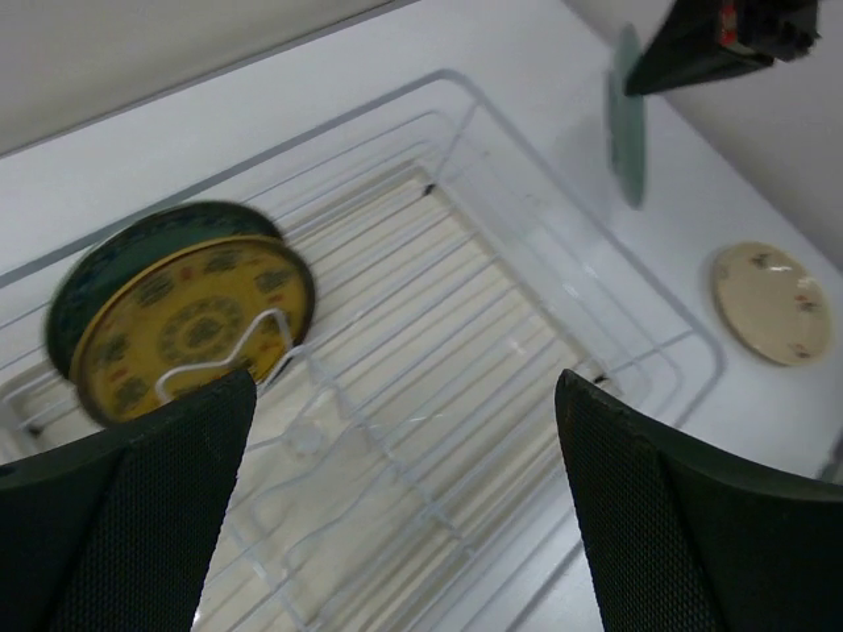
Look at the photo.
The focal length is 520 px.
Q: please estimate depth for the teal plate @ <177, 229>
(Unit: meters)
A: 0.274 meters
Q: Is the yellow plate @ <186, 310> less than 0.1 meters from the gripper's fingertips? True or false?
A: False
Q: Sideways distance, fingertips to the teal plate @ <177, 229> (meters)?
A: 0.125 meters to the left
